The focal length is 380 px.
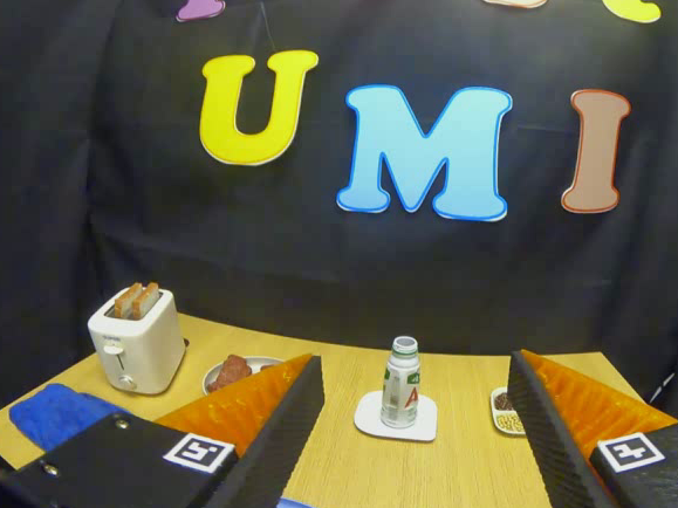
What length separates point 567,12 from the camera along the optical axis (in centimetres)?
56.1

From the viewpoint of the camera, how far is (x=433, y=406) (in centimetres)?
60.7

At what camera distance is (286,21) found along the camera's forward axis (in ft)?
2.435

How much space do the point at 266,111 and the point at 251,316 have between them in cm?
55.2

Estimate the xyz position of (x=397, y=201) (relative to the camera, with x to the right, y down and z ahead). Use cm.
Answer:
(11.7, -12.0, 76.1)

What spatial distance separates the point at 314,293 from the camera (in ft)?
2.828

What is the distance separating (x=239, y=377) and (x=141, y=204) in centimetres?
61.8

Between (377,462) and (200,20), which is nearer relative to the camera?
(377,462)

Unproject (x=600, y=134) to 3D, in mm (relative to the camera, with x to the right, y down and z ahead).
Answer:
(521, -273, 609)

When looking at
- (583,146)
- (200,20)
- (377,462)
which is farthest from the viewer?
(200,20)

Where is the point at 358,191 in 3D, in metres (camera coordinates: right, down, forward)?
(0.039, -0.146, 0.777)

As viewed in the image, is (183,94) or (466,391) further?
(183,94)

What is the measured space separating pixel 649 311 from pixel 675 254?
16.0cm

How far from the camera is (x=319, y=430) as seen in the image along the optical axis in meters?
0.570

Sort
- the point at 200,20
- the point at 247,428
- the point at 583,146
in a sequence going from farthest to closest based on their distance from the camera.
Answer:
the point at 200,20 > the point at 583,146 > the point at 247,428

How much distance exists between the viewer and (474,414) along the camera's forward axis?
58.2 cm

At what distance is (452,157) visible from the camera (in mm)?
708

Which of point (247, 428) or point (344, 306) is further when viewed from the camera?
point (344, 306)

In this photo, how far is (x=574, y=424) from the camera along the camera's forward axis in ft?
0.276

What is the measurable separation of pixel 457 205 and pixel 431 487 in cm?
58.4

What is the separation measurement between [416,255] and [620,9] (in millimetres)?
827

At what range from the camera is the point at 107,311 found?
60.0 cm

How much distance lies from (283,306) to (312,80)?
0.586 m
